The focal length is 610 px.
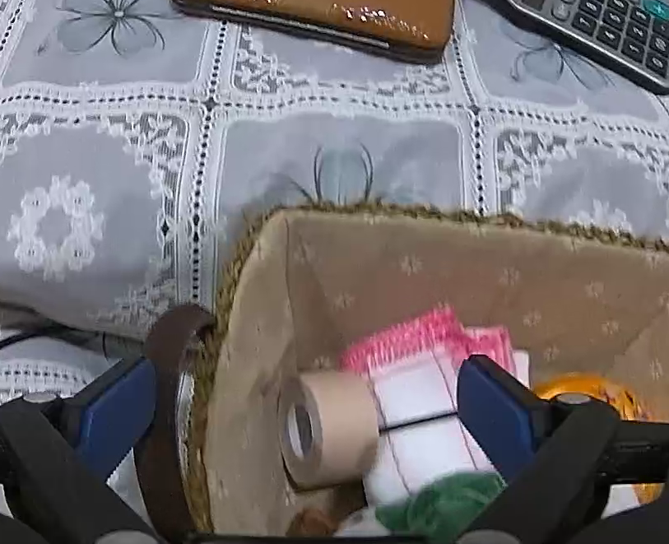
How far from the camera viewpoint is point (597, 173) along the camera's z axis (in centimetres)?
26.9

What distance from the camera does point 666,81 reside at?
30.4 centimetres

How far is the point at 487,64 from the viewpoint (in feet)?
0.987

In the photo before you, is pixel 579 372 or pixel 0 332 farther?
pixel 579 372

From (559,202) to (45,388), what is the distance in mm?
250

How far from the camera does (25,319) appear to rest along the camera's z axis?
0.877 feet

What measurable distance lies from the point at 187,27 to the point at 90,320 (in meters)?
0.156

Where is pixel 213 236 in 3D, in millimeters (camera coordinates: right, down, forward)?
(-49, -14, 245)

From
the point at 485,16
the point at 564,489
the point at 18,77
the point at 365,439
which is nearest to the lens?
the point at 564,489

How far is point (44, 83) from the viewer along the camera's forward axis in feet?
0.872

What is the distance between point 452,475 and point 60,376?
0.177m

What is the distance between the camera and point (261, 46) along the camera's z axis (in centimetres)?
29.2

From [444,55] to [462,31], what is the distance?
0.97 inches

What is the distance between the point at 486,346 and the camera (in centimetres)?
24.8

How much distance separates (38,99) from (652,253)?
0.301 metres

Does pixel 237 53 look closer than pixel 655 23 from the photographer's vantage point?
Yes

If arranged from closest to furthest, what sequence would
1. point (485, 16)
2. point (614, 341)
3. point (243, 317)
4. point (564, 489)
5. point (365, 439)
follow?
1. point (564, 489)
2. point (243, 317)
3. point (365, 439)
4. point (614, 341)
5. point (485, 16)

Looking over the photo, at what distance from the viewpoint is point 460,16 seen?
31.9cm

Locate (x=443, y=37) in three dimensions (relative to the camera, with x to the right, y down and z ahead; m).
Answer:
(0.056, -0.116, 0.288)

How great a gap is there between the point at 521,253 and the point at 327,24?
0.146 m

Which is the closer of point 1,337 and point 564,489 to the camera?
point 564,489

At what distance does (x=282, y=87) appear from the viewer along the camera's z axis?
278 mm

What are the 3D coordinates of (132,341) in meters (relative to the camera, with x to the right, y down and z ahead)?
(-0.093, 0.033, 0.271)
